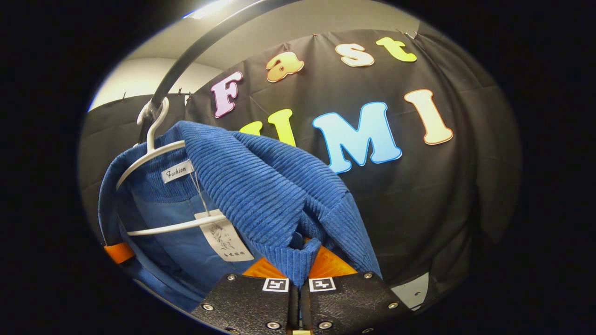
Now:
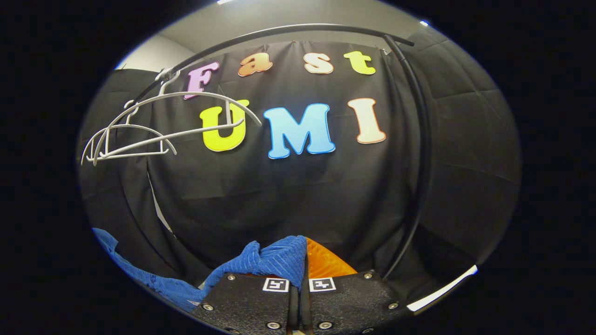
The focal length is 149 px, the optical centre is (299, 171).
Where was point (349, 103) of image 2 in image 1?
[406, 97]
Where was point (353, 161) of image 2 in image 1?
[423, 166]
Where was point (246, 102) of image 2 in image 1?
[288, 112]
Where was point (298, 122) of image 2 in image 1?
[355, 127]
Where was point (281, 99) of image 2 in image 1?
[328, 102]
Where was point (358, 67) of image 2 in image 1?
[398, 54]
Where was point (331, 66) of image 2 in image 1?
[370, 56]
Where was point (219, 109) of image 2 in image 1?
[258, 124]
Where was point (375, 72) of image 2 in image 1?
[417, 58]
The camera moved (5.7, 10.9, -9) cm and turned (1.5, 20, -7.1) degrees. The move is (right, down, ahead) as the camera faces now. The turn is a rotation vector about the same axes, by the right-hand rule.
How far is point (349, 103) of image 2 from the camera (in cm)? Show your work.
Match in image 1: (406, 97)
Lens distortion: too large to triangulate
Depth by eye ≈ 69.5 cm
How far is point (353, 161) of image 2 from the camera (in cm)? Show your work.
Match in image 1: (423, 166)
Lens distortion: too large to triangulate
Depth by eye ≈ 72.6 cm
